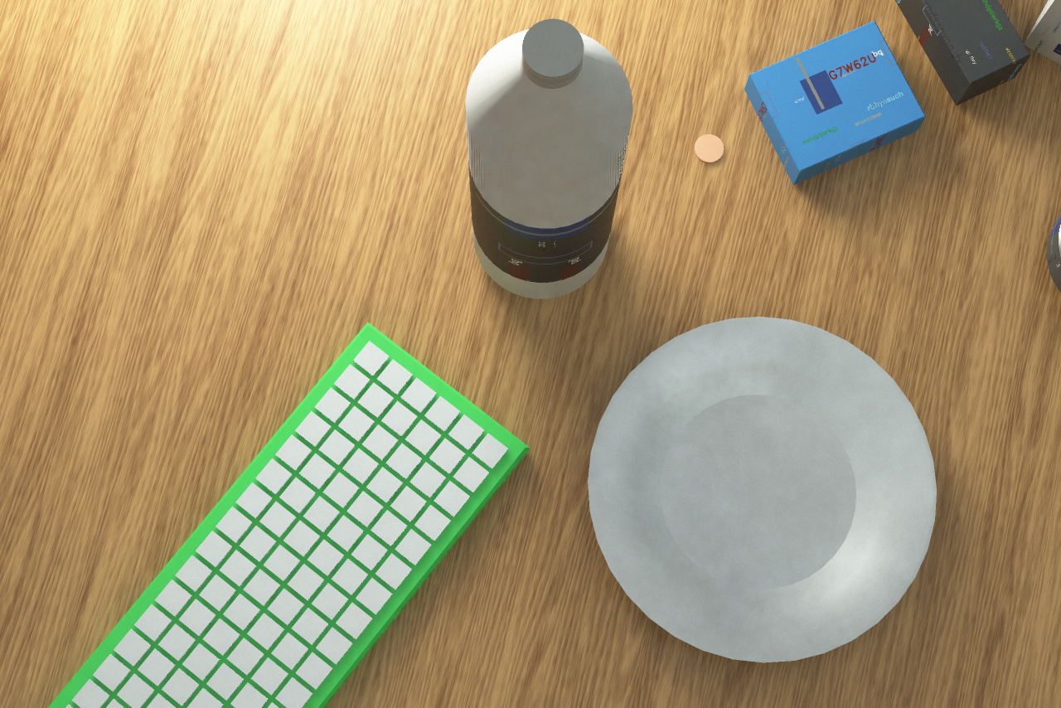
Depth comparison between the bottle at [545, 157] and the plate at [762, 489]: which is farther?
Answer:
The plate.
How far into the scene is the coin at [709, 148], counting from the camera?
Answer:
Approximately 121.8 cm.
Need depth of the box at [834, 102] from the camera.
Answer:
Approximately 119.9 cm.
How far into the scene is the point at [884, 593], counting from the camera?
Answer:
Approximately 113.6 cm.
For this image, determine the depth of the point at [426, 577].
Answer:
Approximately 114.3 cm.
I want to know how far the point at [153, 595] is from the camera.
Answer:
Approximately 113.6 cm.
what is distance of the point at [662, 429] to the camera
Answer:
Approximately 117.0 cm.
